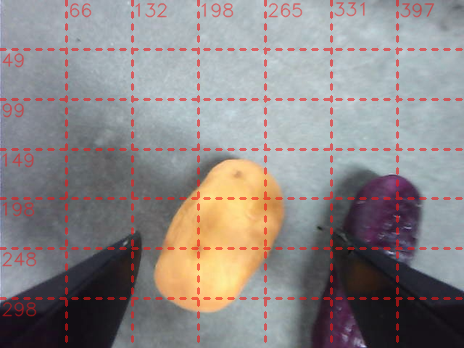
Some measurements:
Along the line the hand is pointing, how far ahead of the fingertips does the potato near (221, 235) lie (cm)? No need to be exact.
4
